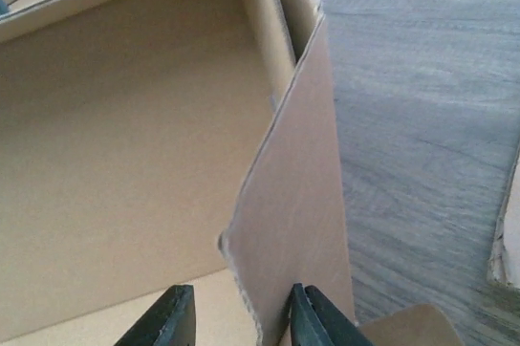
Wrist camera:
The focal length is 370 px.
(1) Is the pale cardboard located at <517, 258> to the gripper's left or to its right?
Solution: Right
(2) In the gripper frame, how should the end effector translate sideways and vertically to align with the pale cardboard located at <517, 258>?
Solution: Right by 0.139 m / down by 0.046 m
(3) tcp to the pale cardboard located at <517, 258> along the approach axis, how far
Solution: 0.081 m
